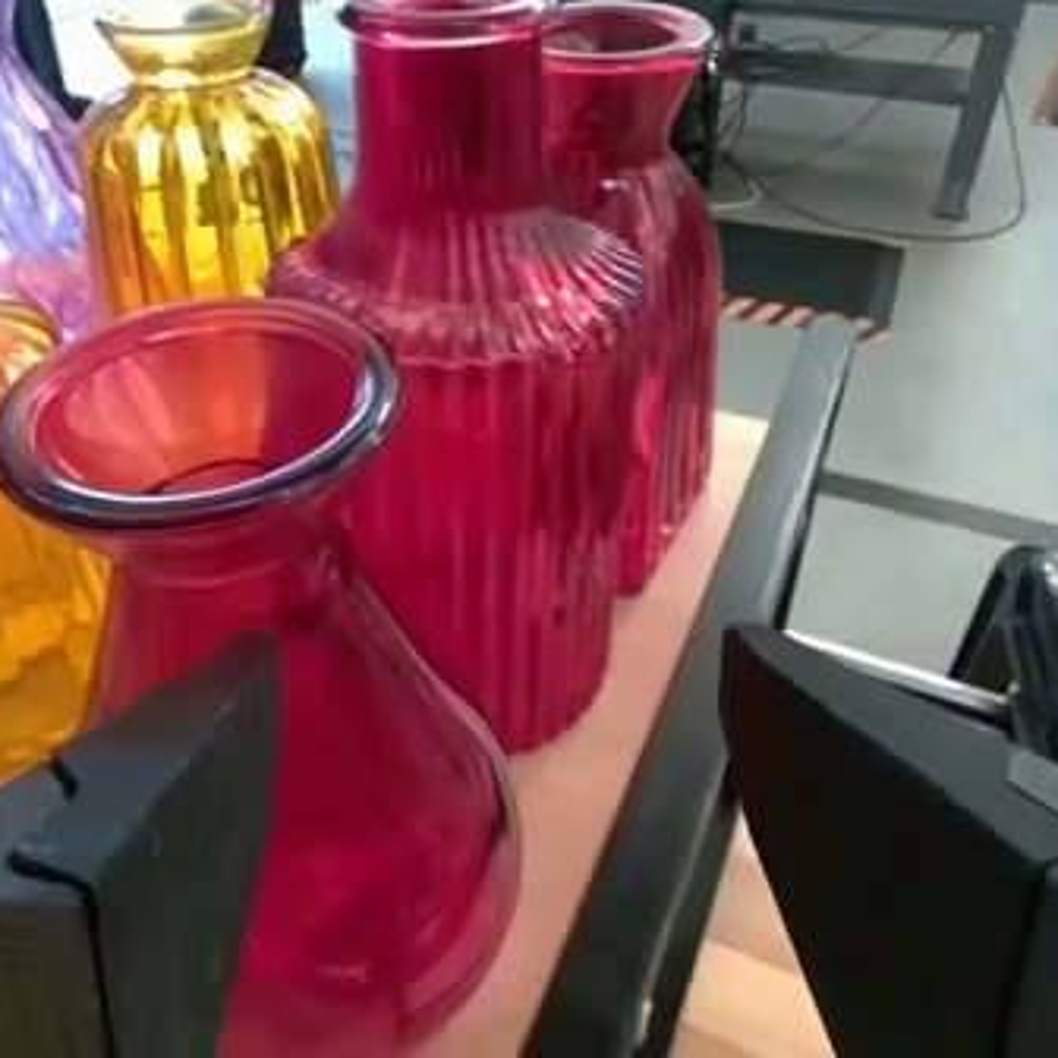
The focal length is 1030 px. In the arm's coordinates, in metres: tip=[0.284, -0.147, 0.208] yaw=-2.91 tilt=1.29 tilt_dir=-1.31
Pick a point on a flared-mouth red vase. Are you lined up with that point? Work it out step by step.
Flared-mouth red vase: pixel (385, 791)
Where the gripper would land, going straight down: (519, 895)
Offset right in the image ~ -0.015 m
Offset up in the image ~ 0.001 m
Image right, in the arm's axes = (cos(yaw), sin(yaw)) = (cos(-2.91), sin(-2.91)) = (-0.973, -0.230)
Image up, in the arm's axes = (-sin(yaw), cos(yaw)) = (0.230, -0.973)
Move = offset right * image right + offset up * image up = -0.015 * (-0.973, -0.230) + 0.001 * (0.230, -0.973) = (0.015, 0.002) m
New position = tip + move = (0.284, -0.147) + (0.015, 0.002) = (0.299, -0.145) m
Length of the move = sqrt(0.015**2 + 0.002**2) = 0.015 m
Lined up (within 0.02 m)? 0.015 < 0.02, so yes
